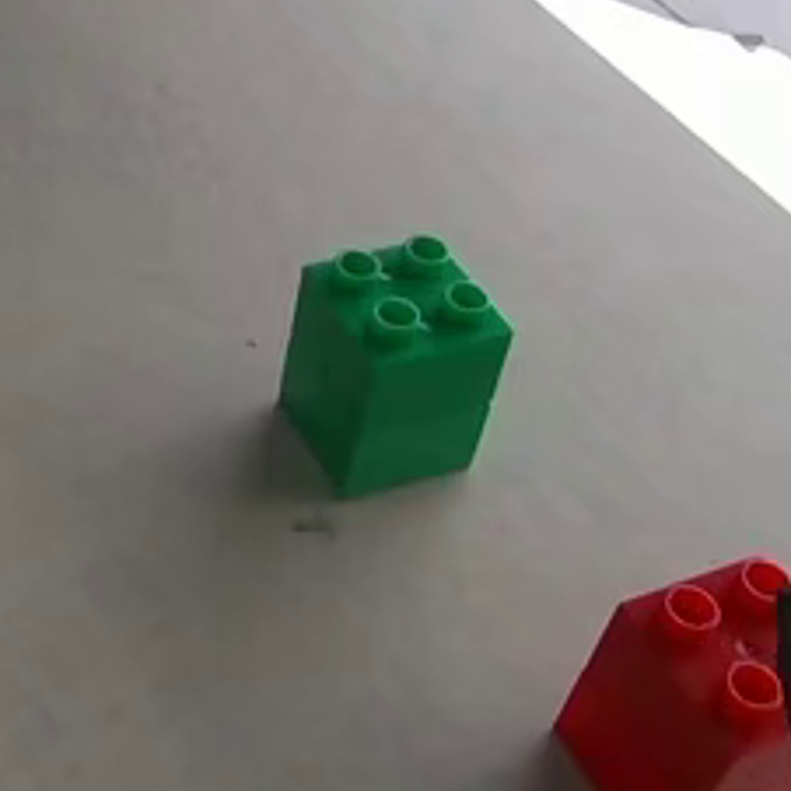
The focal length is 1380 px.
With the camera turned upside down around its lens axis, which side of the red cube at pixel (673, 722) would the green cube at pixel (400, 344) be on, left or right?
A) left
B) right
B
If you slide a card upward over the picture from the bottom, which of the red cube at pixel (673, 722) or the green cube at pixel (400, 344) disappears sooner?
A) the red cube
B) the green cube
A
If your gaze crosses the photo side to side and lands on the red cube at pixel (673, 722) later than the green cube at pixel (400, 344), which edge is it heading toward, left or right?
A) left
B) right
B
